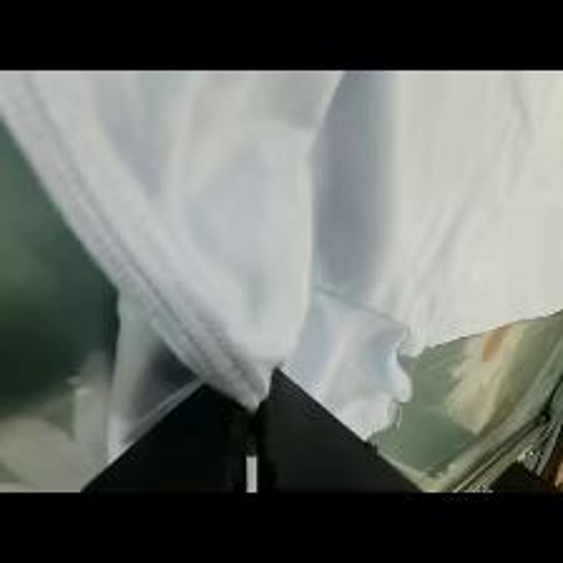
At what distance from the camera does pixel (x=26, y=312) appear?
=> Pixel (x=26, y=312) sits about 13.0 centimetres away.
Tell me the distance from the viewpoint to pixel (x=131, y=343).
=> Estimated at 15.0 centimetres.
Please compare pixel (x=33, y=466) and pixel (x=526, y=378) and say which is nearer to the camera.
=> Pixel (x=33, y=466) sits closer.
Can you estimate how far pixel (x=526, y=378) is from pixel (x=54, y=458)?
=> Straight line: 51.2 centimetres.
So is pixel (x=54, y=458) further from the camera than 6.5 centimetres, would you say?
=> yes
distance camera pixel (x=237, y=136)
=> Close to 14.8 centimetres.
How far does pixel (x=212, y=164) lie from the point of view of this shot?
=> 14.6 centimetres.
